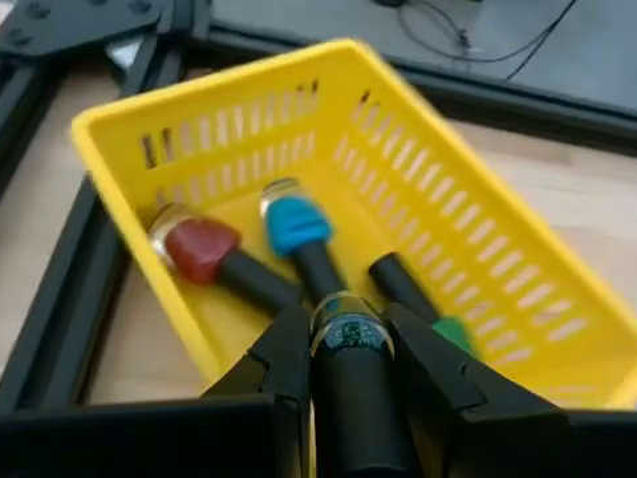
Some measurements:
camera proximity the nail polish bottle at x=348, y=336 vs the red bottle at x=199, y=248: nail polish bottle
the surface at x=576, y=43 vs the surface at x=125, y=51 nearer camera: surface at x=125, y=51
dist the red bottle at x=199, y=248 to the nail polish bottle at x=348, y=336 (centimeters): 8.6
real distance the surface at x=535, y=137 to the surface at x=442, y=187 (centimeters): 13.2
